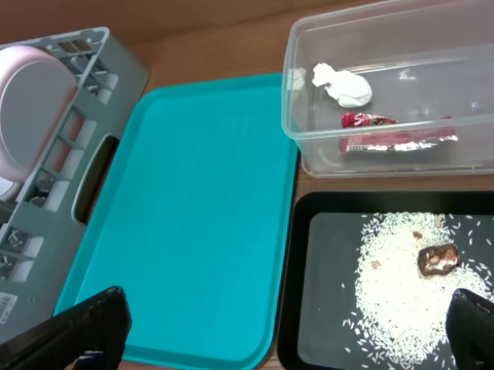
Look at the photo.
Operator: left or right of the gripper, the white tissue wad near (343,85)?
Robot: Right.
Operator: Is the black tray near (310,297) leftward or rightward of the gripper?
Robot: Right.
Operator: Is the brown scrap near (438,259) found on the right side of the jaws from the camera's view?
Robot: Yes.
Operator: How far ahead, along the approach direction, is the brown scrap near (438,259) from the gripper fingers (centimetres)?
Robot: Roughly 19.7 cm.
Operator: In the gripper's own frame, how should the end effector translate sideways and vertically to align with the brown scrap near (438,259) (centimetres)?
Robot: Right 14.9 cm, down 13.3 cm.
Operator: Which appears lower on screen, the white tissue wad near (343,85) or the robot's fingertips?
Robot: The robot's fingertips.
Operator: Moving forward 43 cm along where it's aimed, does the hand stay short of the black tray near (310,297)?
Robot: No.
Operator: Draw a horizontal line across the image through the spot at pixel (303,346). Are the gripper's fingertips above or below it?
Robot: Above.
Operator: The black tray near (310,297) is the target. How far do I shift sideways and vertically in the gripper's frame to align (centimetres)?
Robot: Right 2.5 cm, down 19.4 cm.
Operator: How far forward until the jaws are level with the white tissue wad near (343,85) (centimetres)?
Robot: Roughly 38.6 cm.
